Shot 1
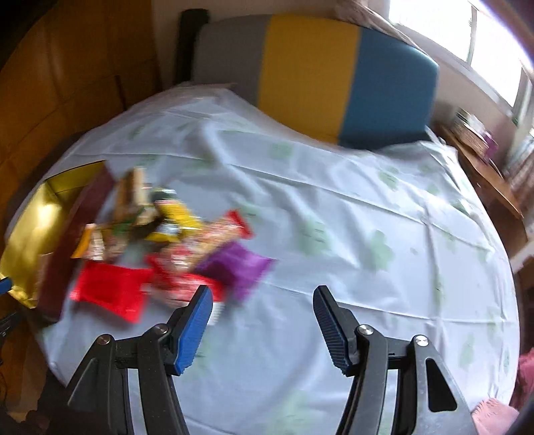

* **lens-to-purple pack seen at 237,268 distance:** 0.194 m
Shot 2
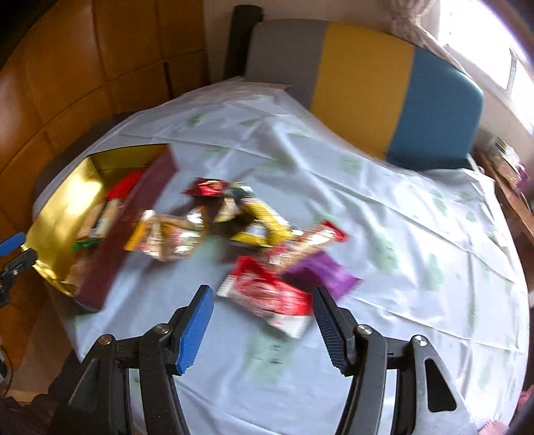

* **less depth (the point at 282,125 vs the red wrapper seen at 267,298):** the red wrapper seen at 267,298
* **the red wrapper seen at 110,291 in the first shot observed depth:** 0.177 m
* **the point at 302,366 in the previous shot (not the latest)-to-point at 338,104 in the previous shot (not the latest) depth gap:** 0.506 m
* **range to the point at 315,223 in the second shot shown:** 0.263 m
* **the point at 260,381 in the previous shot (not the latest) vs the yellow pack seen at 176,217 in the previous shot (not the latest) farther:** the yellow pack seen at 176,217 in the previous shot (not the latest)
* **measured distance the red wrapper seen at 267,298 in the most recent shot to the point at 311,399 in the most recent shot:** 0.114 m
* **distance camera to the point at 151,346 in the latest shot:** 0.060 m
